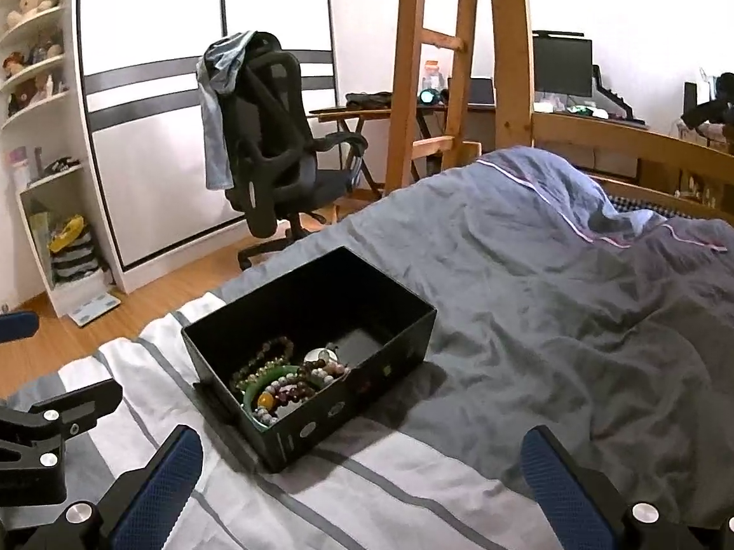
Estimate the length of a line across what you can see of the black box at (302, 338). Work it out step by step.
True span ≈ 13.4 cm
Endpoints: (262, 285), (358, 412)
Apparent span = √((358 − 262)² + (412 − 285)²) = 159 px
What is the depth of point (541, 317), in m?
0.392
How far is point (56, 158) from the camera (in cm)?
149.6
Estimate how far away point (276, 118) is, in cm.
132.4
